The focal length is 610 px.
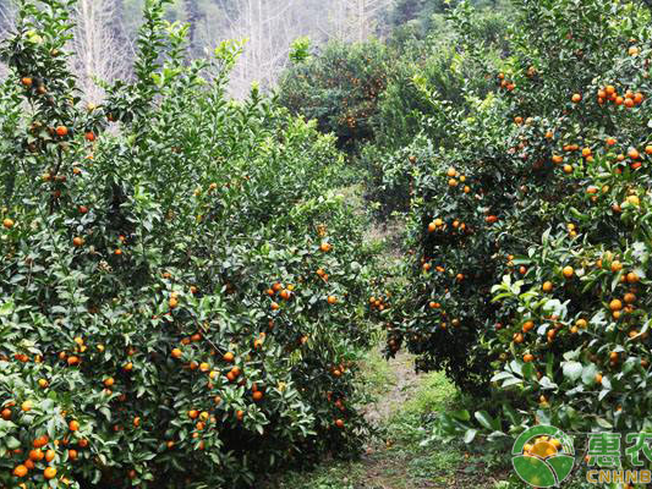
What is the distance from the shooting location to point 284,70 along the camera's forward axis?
1989cm

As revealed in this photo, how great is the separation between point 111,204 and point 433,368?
3.08 meters

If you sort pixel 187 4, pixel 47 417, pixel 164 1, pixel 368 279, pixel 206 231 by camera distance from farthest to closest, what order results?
pixel 187 4 → pixel 368 279 → pixel 206 231 → pixel 164 1 → pixel 47 417

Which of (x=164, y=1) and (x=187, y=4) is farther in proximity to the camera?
(x=187, y=4)

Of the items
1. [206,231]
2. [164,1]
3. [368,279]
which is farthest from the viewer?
[368,279]

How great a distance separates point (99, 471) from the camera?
306 cm

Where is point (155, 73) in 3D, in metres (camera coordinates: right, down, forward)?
(-1.03, -1.04, 3.73)

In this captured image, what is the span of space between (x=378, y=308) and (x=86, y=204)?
2.73 metres

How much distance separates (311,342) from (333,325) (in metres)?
0.35

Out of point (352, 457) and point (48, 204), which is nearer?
point (48, 204)

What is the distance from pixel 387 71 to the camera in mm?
14933

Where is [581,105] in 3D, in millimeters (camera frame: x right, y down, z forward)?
(1788, -971, 4222)

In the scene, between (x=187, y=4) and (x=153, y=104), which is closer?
(x=153, y=104)

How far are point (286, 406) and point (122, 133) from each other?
2136mm

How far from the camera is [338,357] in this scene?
171 inches

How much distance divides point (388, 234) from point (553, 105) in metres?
7.40

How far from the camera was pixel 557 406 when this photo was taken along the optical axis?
2.23 metres

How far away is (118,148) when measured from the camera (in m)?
3.88

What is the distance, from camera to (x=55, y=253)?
335 cm

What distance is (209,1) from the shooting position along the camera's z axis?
35.0 metres

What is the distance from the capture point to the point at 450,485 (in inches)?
170

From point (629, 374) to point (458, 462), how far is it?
115 inches

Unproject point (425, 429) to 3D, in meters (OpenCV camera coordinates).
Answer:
(0.90, 1.69, 5.53)
